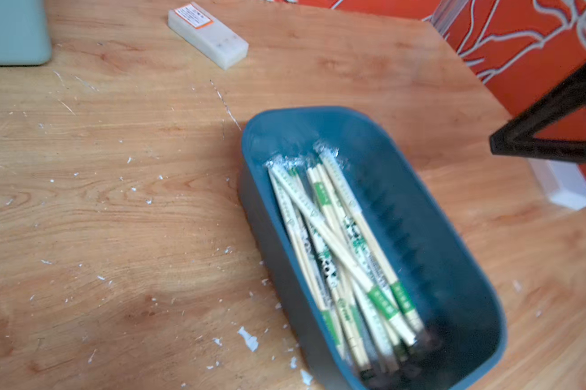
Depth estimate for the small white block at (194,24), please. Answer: I'd estimate 0.383 metres.
